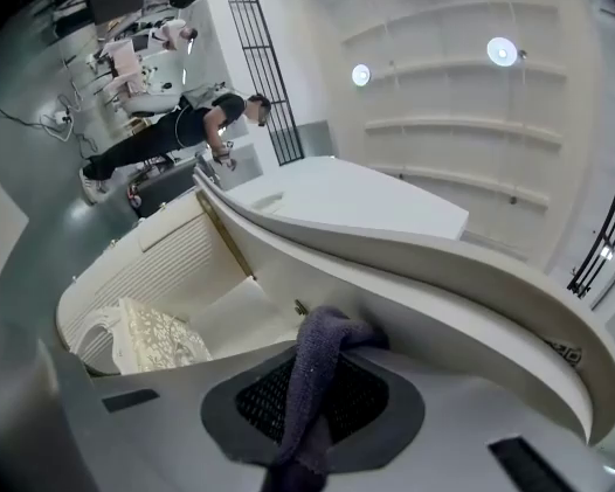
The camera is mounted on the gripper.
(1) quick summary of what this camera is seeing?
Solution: A tilted wide-angle view of a workshop-like room, with a fuzzy dark cloth in the foreground, a cream curved piece of furniture, and people working in the background.
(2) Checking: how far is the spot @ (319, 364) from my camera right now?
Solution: approximately 75 mm
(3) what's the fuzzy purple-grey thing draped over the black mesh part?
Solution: A towel or similar cloth
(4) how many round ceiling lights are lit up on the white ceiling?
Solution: There are two round lights lit on the ceiling.
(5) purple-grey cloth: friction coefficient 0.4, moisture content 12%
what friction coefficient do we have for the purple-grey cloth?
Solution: The friction coefficient given for it is 0.4.
